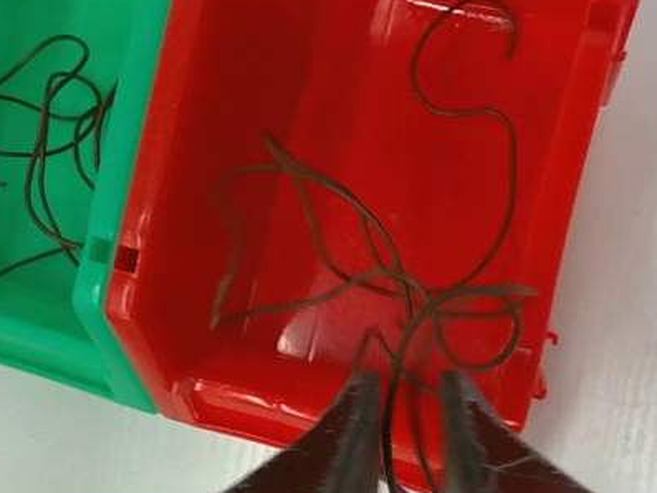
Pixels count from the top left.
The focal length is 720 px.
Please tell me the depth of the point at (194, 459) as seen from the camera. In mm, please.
286 millimeters
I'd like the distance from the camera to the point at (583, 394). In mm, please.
242 millimeters
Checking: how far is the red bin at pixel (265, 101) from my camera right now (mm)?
246 millimeters
